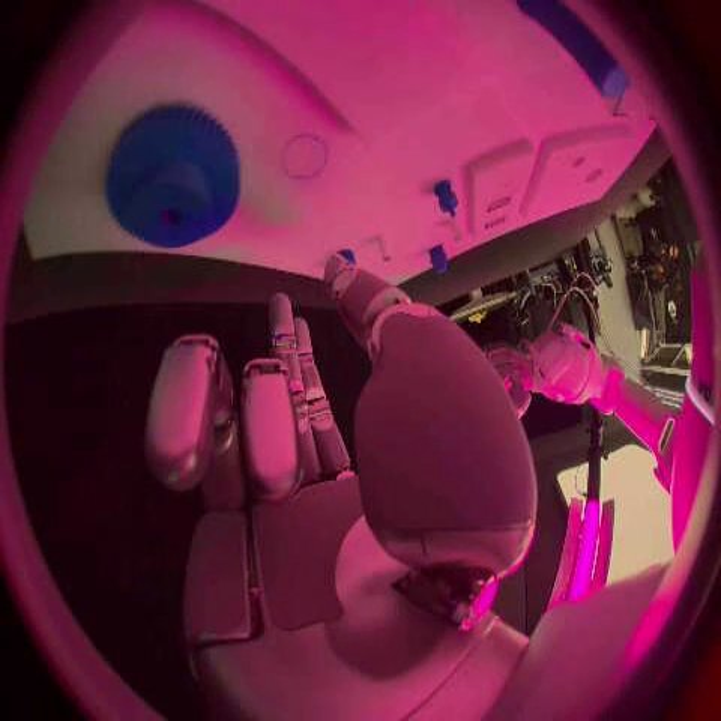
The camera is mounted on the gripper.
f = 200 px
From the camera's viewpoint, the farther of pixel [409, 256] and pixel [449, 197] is pixel [409, 256].
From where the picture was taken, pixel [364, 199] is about twelve centimetres away.
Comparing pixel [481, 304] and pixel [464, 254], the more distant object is pixel [481, 304].
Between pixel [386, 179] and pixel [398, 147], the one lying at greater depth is pixel [386, 179].
